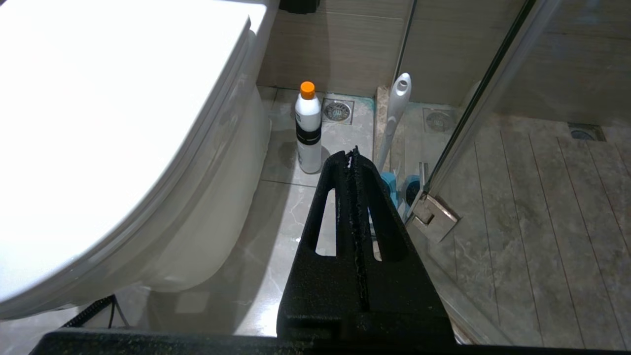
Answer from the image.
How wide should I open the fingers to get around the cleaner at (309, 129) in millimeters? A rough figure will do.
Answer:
~61 millimeters
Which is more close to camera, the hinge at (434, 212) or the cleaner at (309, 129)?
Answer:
the hinge
